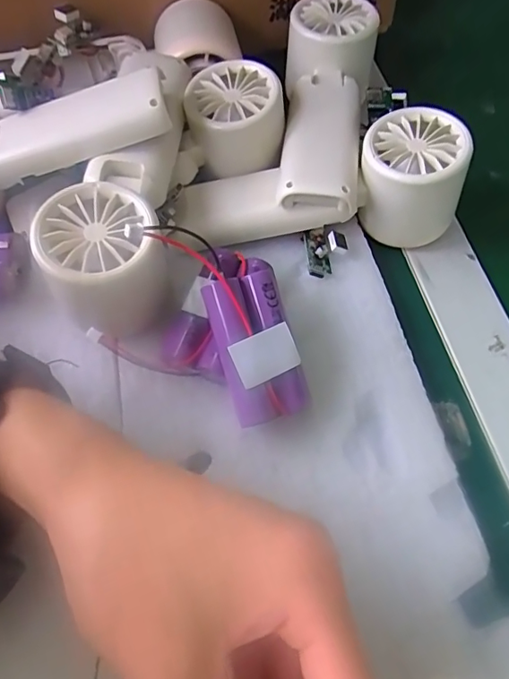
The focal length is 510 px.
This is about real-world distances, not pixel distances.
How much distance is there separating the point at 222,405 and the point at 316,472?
0.05 metres

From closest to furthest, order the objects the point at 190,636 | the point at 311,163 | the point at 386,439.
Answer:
the point at 190,636
the point at 386,439
the point at 311,163

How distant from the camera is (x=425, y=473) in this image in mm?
231

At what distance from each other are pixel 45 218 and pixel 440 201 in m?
0.20

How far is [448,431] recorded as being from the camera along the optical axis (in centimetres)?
25.1

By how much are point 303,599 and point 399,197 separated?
0.20 meters

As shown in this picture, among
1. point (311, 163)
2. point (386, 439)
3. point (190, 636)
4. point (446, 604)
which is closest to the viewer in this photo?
point (190, 636)

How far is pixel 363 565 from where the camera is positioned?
0.697 feet

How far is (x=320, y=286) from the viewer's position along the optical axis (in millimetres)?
273

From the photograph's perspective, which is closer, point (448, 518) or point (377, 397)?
point (448, 518)

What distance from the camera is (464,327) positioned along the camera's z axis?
0.28m

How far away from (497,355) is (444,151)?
0.11m

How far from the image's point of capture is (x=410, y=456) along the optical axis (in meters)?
0.23

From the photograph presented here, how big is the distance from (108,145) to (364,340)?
16.2cm

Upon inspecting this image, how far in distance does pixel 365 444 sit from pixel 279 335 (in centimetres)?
6.6

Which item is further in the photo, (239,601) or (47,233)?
(47,233)

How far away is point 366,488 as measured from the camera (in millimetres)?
227

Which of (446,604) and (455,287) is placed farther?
(455,287)

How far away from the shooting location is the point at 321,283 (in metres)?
0.27

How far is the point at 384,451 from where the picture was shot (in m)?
0.23

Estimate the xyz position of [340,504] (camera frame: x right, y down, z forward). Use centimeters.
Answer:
(3.8, 7.3, 22.3)

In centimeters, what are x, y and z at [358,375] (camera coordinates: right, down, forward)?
(5.2, 1.8, 25.3)

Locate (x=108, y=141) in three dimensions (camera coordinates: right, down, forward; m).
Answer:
(-0.072, -0.098, 0.251)
